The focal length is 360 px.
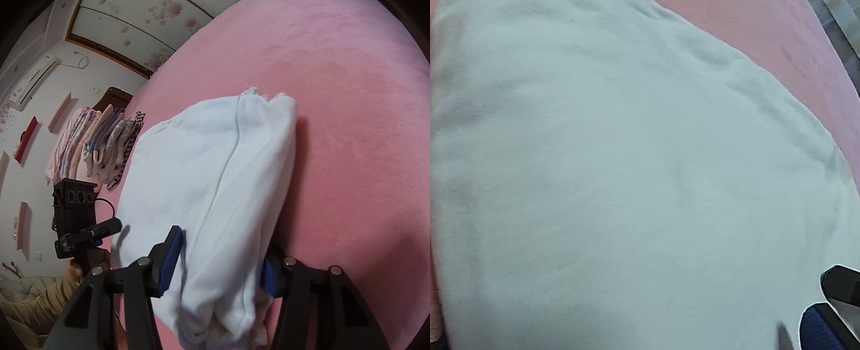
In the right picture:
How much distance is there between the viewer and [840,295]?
0.172 meters

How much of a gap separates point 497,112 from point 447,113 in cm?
1.5

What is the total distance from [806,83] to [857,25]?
812 mm

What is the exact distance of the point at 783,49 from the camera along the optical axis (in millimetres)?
332

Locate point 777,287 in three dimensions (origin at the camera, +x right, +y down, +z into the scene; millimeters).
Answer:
(58, 48, 144)

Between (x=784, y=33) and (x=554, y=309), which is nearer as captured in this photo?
(x=554, y=309)

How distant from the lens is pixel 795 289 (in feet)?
0.507

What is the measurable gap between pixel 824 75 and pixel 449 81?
1.396 ft

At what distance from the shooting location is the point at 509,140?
3.42 inches

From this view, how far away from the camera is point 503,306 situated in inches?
2.91

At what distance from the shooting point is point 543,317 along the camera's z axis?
7.6 cm

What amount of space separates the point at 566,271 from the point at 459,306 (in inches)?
1.13

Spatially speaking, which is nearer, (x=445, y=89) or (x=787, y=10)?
(x=445, y=89)

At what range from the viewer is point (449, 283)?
0.077 metres

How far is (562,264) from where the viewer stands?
82 millimetres

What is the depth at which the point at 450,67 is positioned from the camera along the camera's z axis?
0.090m

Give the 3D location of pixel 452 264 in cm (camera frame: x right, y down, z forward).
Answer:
(-4.7, 2.1, 7.7)

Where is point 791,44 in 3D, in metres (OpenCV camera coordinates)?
(0.163, -0.148, 0.360)

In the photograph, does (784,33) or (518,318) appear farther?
(784,33)

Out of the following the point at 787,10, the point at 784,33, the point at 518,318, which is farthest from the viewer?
the point at 787,10

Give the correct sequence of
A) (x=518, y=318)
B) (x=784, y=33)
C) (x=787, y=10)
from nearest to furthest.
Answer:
(x=518, y=318)
(x=784, y=33)
(x=787, y=10)

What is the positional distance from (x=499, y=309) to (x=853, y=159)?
0.378m

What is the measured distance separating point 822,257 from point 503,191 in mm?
178
